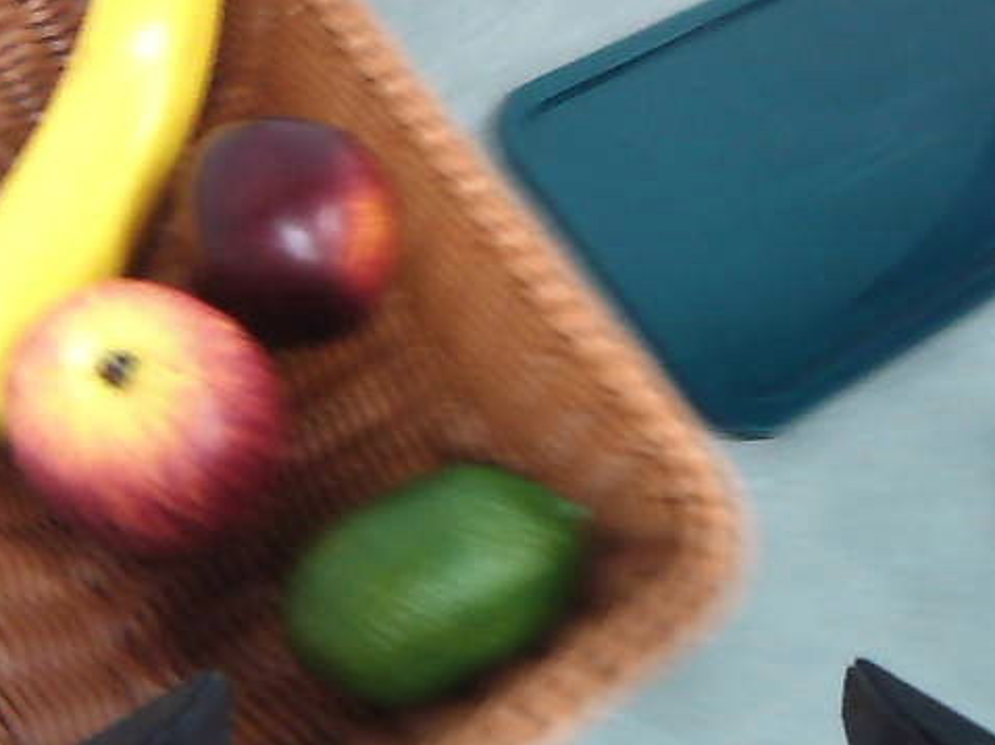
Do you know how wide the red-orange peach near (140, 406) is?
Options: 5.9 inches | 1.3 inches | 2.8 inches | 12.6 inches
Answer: 2.8 inches
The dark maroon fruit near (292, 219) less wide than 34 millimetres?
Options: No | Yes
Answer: No
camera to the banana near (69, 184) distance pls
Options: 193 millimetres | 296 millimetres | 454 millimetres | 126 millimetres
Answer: 296 millimetres
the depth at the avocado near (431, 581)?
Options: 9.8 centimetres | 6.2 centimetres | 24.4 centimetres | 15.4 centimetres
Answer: 24.4 centimetres
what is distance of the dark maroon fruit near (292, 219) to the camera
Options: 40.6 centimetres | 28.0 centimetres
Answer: 28.0 centimetres
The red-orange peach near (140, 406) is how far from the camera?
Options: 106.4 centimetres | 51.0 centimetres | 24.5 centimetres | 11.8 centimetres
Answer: 24.5 centimetres
